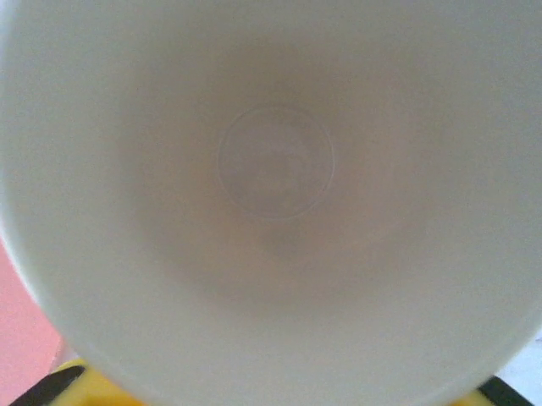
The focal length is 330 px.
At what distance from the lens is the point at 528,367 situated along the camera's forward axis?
0.156 meters

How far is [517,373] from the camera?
156mm

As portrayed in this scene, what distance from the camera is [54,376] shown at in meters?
0.061

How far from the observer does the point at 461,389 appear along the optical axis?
50 millimetres

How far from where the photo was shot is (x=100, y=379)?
0.059 meters

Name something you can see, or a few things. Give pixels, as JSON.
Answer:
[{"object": "pale mug", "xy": [271, 169]}]

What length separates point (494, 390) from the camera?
0.185 ft

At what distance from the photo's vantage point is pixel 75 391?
0.056m

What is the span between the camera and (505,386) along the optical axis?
2.26 inches
